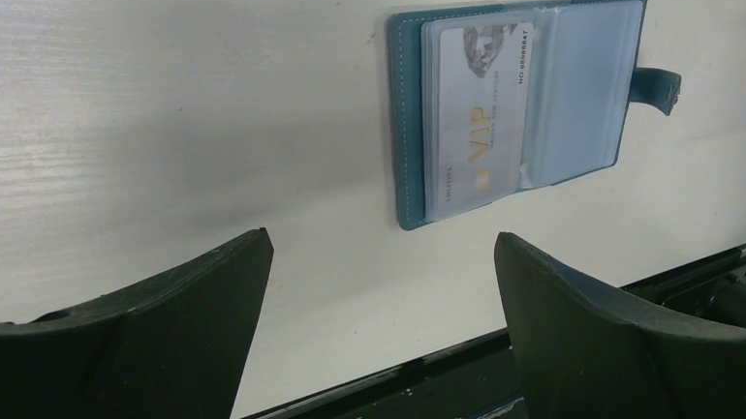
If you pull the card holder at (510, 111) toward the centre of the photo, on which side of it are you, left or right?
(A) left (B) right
A

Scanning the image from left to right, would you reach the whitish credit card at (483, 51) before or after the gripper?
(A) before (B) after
B

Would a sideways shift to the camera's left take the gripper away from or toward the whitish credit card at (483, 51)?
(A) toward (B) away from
B

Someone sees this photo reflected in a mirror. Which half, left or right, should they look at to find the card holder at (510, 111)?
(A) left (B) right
A

